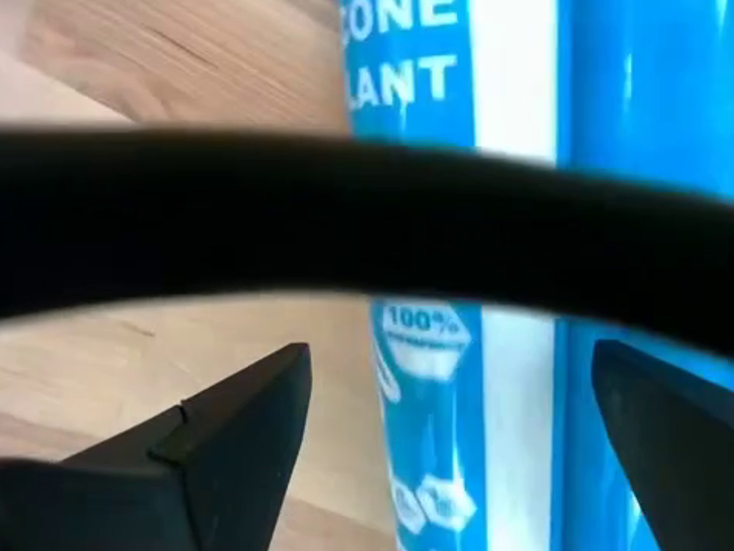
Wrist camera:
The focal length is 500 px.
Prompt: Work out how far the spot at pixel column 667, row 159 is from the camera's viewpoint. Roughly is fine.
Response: Estimated at 0.10 meters.

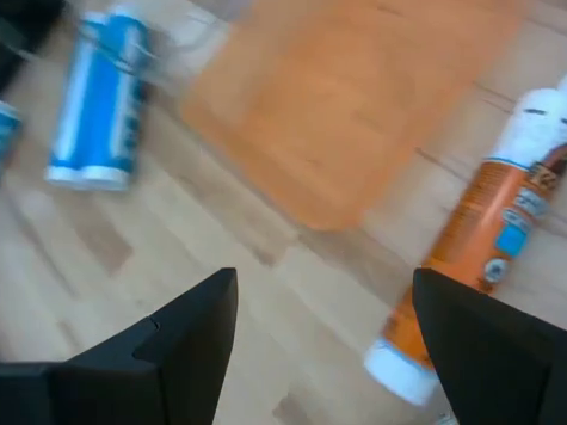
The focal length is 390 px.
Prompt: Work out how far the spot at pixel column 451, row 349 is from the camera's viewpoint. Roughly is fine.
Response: Estimated at 0.08 meters.

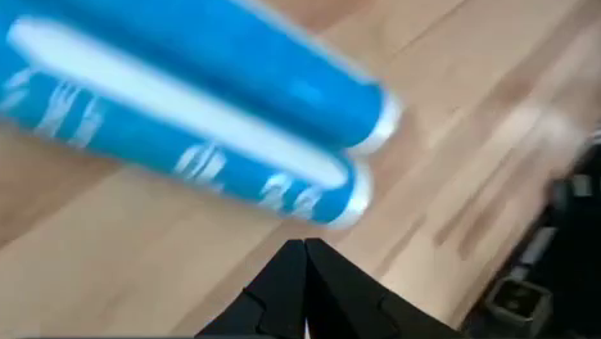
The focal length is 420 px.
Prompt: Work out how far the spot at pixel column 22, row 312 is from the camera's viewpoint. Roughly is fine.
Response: Estimated at 0.19 meters.

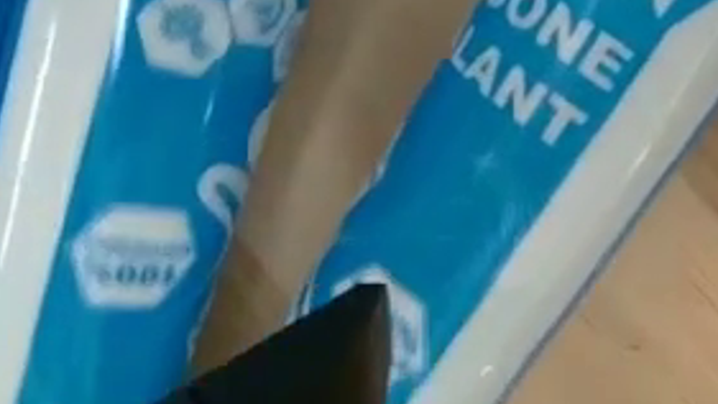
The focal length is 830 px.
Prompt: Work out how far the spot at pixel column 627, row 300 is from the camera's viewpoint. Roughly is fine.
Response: Estimated at 0.20 meters.

